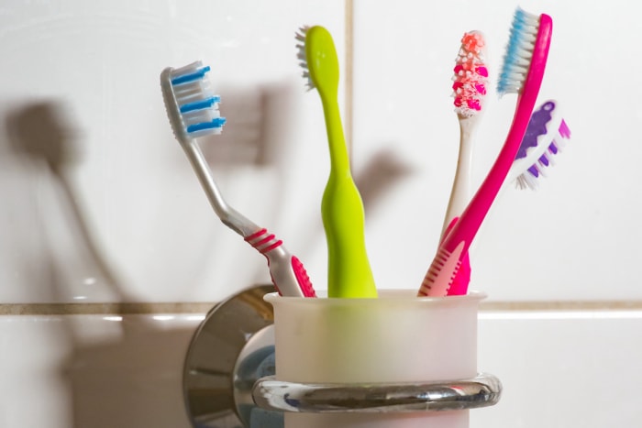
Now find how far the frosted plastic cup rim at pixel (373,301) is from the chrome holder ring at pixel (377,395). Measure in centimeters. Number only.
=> 3.0
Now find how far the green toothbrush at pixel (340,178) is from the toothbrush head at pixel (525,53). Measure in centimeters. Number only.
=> 7.8
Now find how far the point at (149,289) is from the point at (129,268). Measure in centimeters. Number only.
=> 1.1
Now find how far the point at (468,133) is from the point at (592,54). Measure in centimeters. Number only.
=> 9.0
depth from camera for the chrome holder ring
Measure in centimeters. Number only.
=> 39.6
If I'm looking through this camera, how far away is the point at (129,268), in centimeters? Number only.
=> 48.9
